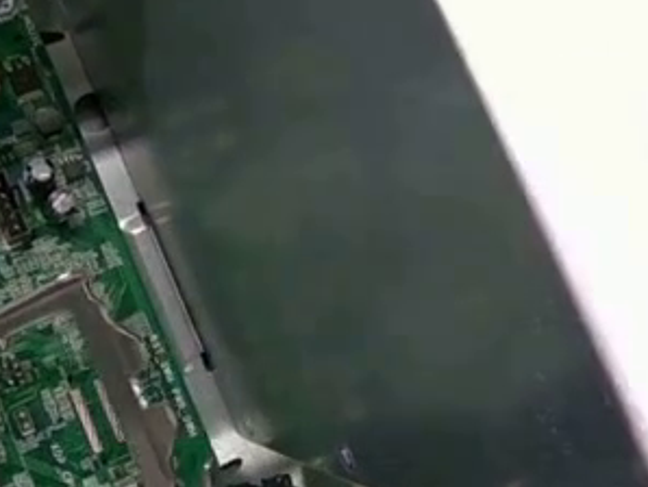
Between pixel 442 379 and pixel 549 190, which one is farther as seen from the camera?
pixel 442 379

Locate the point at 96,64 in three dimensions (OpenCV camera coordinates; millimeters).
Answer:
(-53, -42, 195)

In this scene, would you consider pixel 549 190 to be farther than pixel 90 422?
No

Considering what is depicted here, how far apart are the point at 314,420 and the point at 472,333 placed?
0.222ft

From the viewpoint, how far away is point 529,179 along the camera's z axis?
72 mm

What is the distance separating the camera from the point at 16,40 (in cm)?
19.7

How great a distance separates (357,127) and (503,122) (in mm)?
24

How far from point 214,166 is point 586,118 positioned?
0.08 metres

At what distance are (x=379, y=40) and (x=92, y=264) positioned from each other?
5.19 inches

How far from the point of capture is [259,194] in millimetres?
129

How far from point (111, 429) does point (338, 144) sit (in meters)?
0.12

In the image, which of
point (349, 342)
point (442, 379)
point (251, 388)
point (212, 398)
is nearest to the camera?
point (442, 379)

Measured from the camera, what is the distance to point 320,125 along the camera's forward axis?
0.10 m

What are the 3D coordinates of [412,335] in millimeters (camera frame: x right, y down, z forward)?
(10, 10, 102)

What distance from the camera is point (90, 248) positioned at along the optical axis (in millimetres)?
197

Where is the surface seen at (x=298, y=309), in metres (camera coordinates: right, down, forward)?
(-0.004, 0.010, 0.134)

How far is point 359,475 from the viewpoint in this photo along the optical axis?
0.14 meters

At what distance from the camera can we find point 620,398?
73 mm

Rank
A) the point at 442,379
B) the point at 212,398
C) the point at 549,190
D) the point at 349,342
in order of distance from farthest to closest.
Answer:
the point at 212,398, the point at 349,342, the point at 442,379, the point at 549,190

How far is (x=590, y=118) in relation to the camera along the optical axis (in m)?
0.07

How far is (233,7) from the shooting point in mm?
110

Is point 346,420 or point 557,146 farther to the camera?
point 346,420

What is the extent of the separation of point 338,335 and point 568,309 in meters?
0.05
